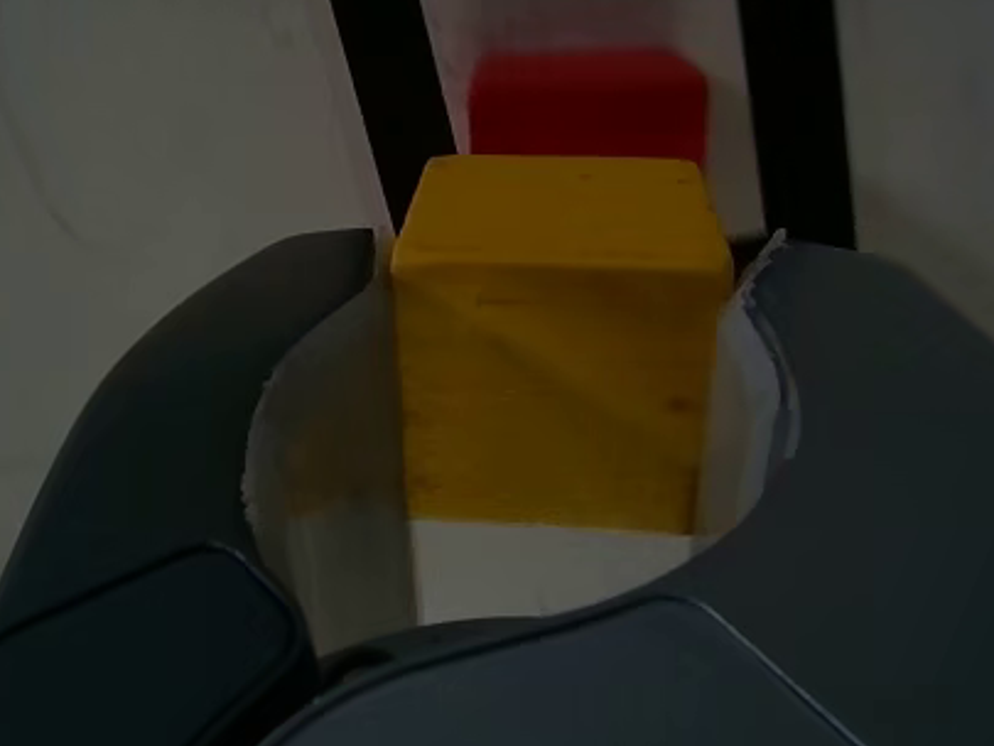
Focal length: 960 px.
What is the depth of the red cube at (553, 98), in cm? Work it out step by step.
Actual span: about 4.9 cm
Endpoints: (470, 93), (707, 110)
Apparent span = sqrt((707 - 470)^2 + (110 - 93)^2) = 238 px
Depth = focal length * actual span / apparent span = 960 * 4.9 / 238 = 19.8 cm
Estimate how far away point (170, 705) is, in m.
0.064
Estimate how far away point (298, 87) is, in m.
0.207
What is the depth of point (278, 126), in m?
0.211
